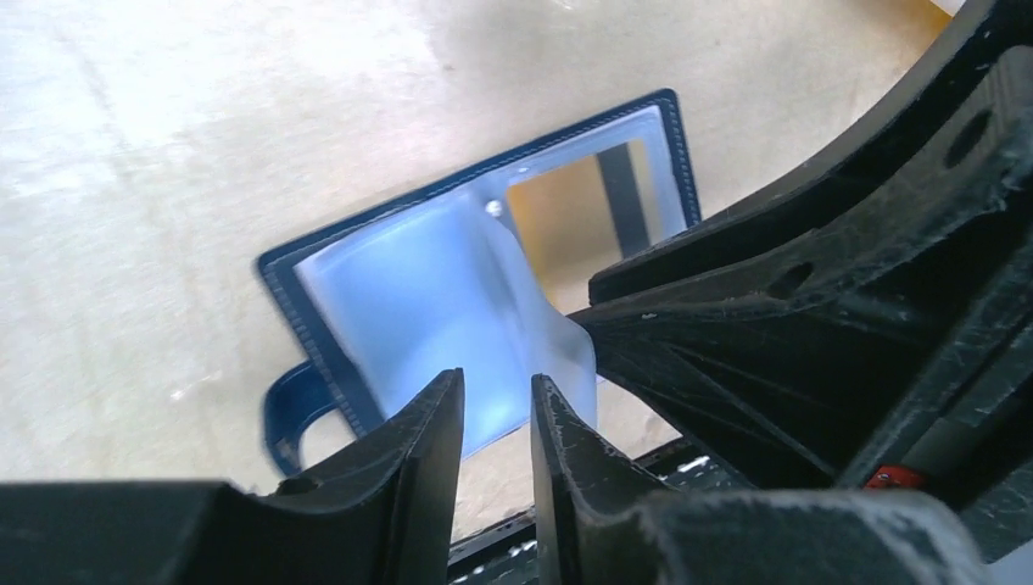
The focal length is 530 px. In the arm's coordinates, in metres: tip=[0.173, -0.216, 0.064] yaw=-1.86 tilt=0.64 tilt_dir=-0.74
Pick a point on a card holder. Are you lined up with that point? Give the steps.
Card holder: at (586, 191)
Where the gripper would land if it went straight down: (461, 330)
Gap right in the image ≈ 0.048 m
Gap up in the image ≈ 0.049 m
Image right, in the arm's axes = (cos(yaw), sin(yaw)) = (cos(-1.86), sin(-1.86)) = (-0.285, -0.958)
Image up, in the arm's axes = (-sin(yaw), cos(yaw)) = (0.958, -0.285)
Move = gap right × image right + gap up × image up = 0.048 × (-0.285, -0.958) + 0.049 × (0.958, -0.285) = (0.033, -0.060) m
Goal = tip + move = (0.173, -0.216) + (0.033, -0.060) = (0.206, -0.276) m
Distance to move = √(0.033² + (-0.060)²) = 0.068 m
Lined up (within 0.02 m)? 0.068 ≥ 0.02, so no
